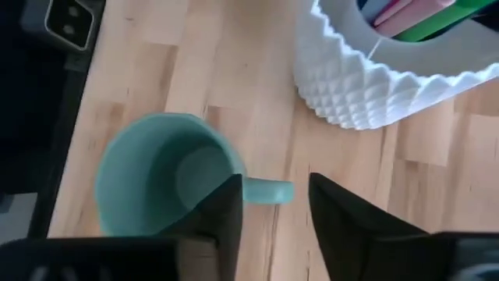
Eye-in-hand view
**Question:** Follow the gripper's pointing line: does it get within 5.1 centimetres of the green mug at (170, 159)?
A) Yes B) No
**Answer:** B

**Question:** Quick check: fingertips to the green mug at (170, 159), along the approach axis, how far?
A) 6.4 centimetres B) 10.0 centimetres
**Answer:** B

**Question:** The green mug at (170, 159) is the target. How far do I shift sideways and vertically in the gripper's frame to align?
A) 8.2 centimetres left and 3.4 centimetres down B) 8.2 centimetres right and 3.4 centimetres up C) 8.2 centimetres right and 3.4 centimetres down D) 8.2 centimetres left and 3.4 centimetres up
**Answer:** A

